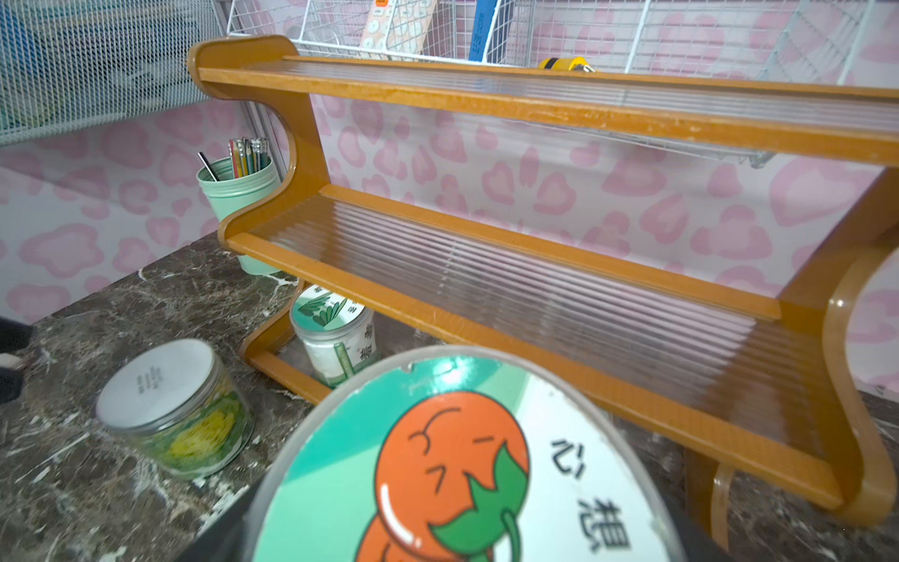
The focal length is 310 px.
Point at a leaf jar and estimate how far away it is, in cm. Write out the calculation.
Position in the image: (170, 403)
Edge pixels: (134, 359), (224, 466)
Apparent size = sqrt((224 - 134)**2 + (466 - 359)**2) = 140 px
Actual size ~ 12.6 cm
Depth = focal length * actual size / apparent size = 310 * 12.6 / 140 = 27.9 cm
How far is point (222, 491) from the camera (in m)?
0.302
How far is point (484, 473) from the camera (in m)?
0.067
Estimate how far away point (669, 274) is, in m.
0.268
